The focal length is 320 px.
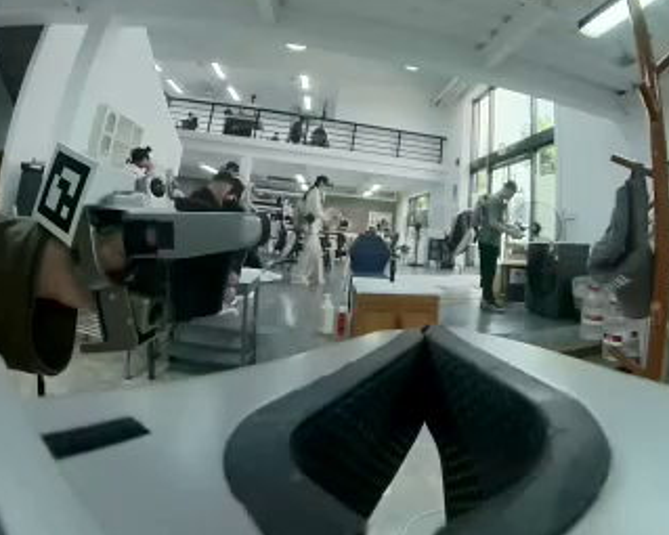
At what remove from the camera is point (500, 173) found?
5.037 meters

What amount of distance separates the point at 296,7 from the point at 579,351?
3.868 meters

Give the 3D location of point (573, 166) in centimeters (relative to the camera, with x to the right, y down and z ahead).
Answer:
(311.5, -118.4, 323.2)

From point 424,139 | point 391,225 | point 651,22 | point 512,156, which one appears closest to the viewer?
point 651,22

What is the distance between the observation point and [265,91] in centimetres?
566.0

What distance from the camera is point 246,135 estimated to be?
249.31 inches

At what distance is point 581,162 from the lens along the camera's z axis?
309.1 centimetres

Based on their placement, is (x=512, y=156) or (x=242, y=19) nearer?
(x=242, y=19)

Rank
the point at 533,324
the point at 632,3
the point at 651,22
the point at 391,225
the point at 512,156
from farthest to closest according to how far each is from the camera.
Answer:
the point at 391,225, the point at 512,156, the point at 533,324, the point at 651,22, the point at 632,3

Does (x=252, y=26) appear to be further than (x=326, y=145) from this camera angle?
No

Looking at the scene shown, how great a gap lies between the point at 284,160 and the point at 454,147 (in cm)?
345.0

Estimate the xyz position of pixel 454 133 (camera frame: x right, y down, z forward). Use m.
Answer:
(2.239, -2.529, 5.372)

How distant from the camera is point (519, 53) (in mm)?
2134

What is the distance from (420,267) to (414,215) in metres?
1.144

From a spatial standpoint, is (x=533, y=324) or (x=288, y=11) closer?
(x=288, y=11)

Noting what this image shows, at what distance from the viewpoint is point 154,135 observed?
491.6 centimetres

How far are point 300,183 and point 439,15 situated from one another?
525.4 centimetres

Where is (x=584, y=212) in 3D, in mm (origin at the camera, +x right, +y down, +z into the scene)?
(3112, -523, 3174)

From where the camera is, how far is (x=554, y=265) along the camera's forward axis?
2.901 meters

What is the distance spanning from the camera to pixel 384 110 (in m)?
5.310

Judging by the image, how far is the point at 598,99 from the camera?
2323 millimetres

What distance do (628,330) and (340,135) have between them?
540.9 centimetres

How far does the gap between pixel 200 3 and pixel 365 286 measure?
9.140 feet
